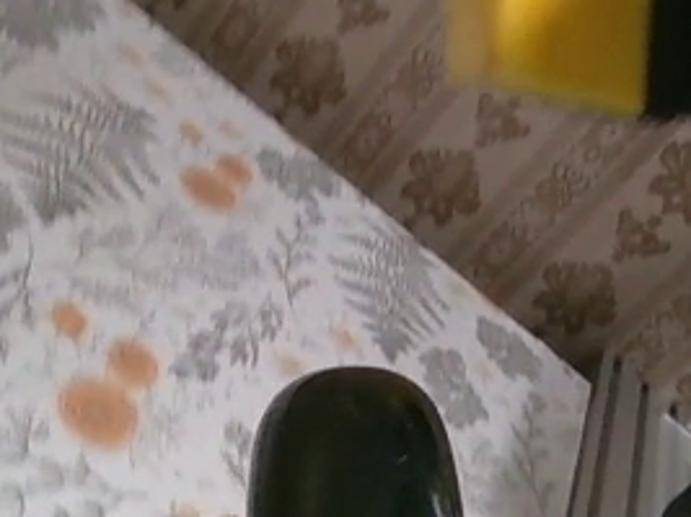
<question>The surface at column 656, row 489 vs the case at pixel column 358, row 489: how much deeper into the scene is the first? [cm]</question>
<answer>63.1 cm</answer>
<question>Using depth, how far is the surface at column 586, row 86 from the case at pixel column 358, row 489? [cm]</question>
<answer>10.5 cm</answer>
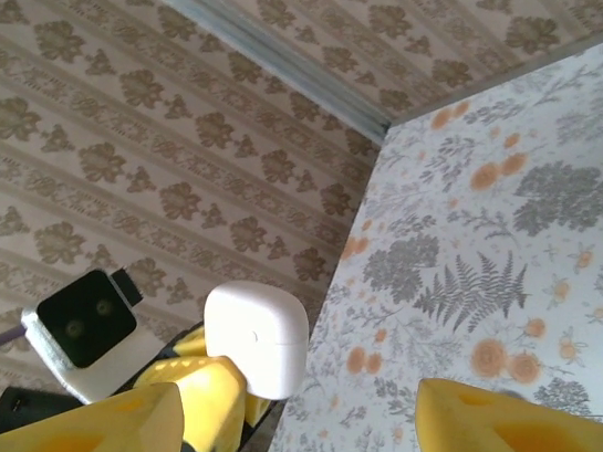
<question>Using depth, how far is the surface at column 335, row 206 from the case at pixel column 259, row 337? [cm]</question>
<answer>72.3 cm</answer>
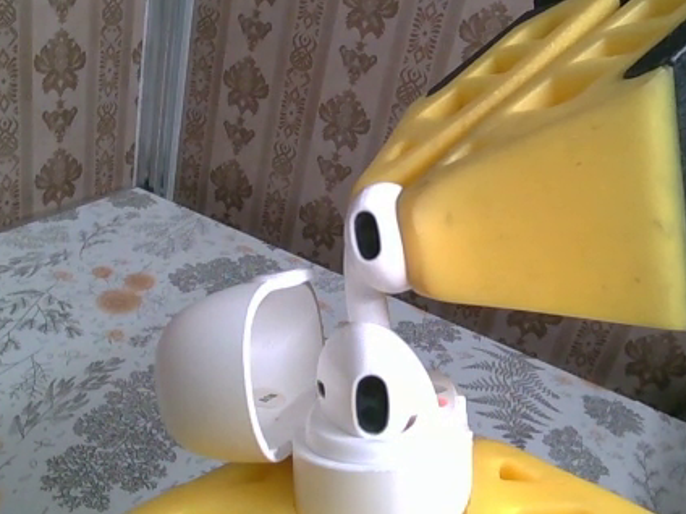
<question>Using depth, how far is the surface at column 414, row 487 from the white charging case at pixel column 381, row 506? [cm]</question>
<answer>0.4 cm</answer>
